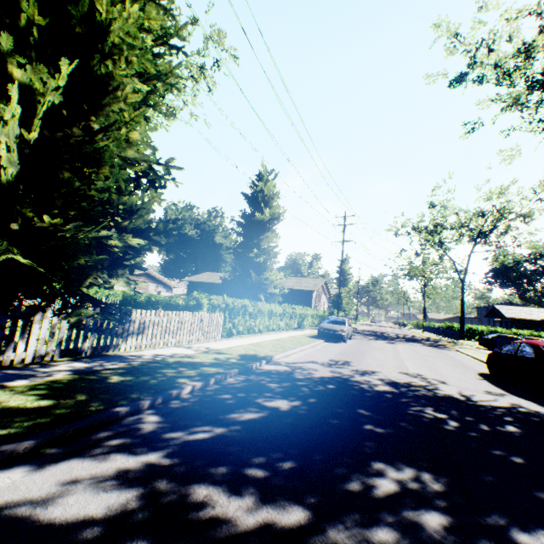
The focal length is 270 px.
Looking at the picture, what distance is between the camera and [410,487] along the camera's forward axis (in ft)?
9.87

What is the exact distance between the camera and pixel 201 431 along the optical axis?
12.5ft

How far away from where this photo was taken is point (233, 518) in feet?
7.59

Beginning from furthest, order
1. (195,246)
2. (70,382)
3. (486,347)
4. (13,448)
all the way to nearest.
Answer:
(195,246)
(486,347)
(70,382)
(13,448)

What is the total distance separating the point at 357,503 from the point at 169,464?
1990 mm

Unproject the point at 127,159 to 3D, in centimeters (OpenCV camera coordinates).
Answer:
(-361, -281, 678)

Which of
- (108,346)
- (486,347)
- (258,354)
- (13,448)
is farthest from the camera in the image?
(486,347)

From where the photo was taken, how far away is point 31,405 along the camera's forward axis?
12.4ft

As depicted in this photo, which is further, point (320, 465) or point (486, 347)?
point (486, 347)

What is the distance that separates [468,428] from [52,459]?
248 inches

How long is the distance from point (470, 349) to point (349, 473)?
82.1ft

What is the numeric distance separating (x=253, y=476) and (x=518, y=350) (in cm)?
1120

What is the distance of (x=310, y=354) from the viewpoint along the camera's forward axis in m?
11.6

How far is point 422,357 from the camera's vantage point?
48.4 feet

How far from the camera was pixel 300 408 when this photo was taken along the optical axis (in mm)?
5098

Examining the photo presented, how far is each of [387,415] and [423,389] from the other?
10.1 feet

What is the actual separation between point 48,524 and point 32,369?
449 cm

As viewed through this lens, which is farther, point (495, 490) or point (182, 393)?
point (182, 393)

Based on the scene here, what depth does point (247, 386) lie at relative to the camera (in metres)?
6.16

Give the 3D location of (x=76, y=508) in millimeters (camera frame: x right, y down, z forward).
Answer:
(-1618, 1963, 2256)

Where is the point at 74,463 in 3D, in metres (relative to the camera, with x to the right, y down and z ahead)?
(-2.06, 2.00, 2.83)

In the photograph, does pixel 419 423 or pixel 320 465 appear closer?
pixel 320 465

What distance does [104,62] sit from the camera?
6086 millimetres
